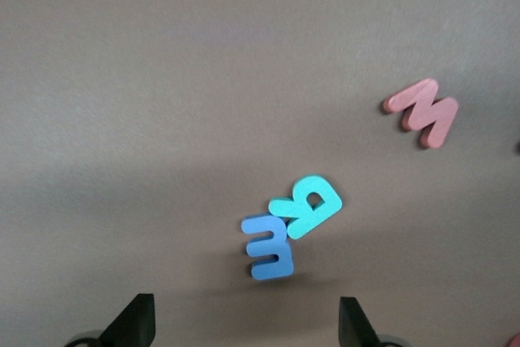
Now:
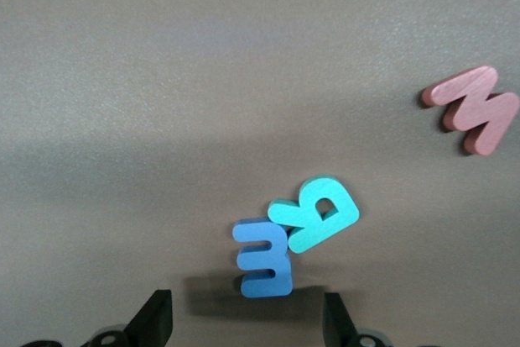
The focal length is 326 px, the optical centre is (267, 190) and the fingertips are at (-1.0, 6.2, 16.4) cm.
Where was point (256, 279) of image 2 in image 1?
[263, 264]
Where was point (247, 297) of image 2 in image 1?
[256, 279]
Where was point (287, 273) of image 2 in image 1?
[288, 256]
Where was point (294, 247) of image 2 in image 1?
[292, 234]
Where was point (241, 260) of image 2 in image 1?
[250, 249]
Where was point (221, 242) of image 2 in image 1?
[232, 236]
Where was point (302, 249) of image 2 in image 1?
[299, 236]
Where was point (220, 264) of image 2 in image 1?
[232, 254]
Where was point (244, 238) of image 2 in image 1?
[251, 230]
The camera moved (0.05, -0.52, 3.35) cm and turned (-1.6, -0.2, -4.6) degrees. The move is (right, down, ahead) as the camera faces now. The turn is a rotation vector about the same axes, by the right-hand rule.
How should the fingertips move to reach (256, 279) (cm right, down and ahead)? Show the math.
Match in image 1: (263, 264)
Lens distortion: small
Without the rotation = (263, 264) rotated by (1.6, 0.2, 4.6) degrees = (259, 254)
Disparity in y = 254 - 279 = -25 px
Pixels from centre = 254 - 190 = 64 px
Depth = (focal length · move down - pixels from centre · move ahead) / disparity = (326 · (-0.52) - 64 · 3.35) / (-25) = (-169.52 - 214.4) / (-25) = -383.92 / (-25) = 15.4 cm
Right of the camera = (x - centre x) · depth / focal length = (256 - 267) · 15.4 / 326 = -0.5 cm
Down from the camera = (y - centre y) · depth / focal length = (279 - 190) · 15.4 / 326 = 4.2 cm
Offset = (right, down, depth) - fingertips = (-0.5, 4.2, 15.4) - (-1.0, 6.2, 16.4) = (0.5, -2.0, -1.0) cm
Between the fingers? no
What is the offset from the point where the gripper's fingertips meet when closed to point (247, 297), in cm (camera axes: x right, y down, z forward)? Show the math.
Match in image 1: (256, 279)
Lens distortion: small
Without the rotation = (256, 279) rotated by (1.6, 0.2, 4.6) degrees = (251, 268)
Disparity in y = 268 - 297 = -29 px
Pixels from centre = 268 - 190 = 78 px
Depth = (focal length · move down - pixels from centre · move ahead) / disparity = (326 · (-0.52) - 78 · 3.35) / (-29) = (-169.52 - 261.3) / (-29) = -430.82 / (-29) = 14.9 cm
Right of the camera = (x - centre x) · depth / focal length = (247 - 267) · 14.9 / 326 = -0.9 cm
Down from the camera = (y - centre y) · depth / focal length = (297 - 190) · 14.9 / 326 = 4.9 cm
Offset = (right, down, depth) - fingertips = (-0.9, 4.9, 14.9) - (-1.0, 6.2, 16.4) = (0.1, -1.3, -1.5) cm
Between the fingers? maybe
